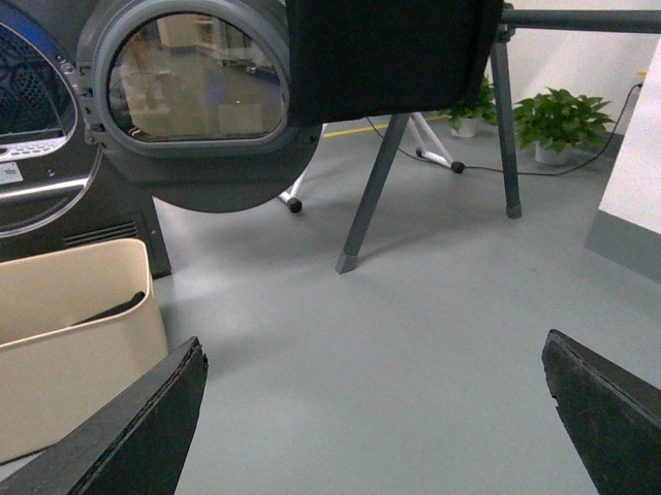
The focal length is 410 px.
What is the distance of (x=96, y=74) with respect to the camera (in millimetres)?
761

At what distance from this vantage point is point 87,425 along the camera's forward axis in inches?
2.70

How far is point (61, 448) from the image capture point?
6.4cm

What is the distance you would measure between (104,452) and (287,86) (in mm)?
813

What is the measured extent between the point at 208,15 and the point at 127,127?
10.74 inches

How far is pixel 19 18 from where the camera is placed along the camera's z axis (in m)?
0.73

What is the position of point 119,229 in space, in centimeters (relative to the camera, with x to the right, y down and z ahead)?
(-50.9, -5.5, 98.5)

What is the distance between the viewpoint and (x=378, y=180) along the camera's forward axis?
40.99 inches

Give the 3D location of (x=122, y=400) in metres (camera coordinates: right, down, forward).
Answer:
(-0.038, 0.027, 0.074)

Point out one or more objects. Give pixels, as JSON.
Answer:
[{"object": "white panel", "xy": [635, 175]}]

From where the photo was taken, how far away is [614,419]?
7.7cm

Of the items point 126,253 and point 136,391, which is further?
point 126,253

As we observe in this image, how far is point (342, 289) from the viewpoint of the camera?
1.03 metres

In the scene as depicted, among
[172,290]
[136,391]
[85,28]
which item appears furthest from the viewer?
[172,290]

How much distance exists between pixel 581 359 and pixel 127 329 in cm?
68.7

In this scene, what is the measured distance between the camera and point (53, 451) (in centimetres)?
6.4

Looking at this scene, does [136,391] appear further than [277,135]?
No

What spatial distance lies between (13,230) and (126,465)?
1.08m
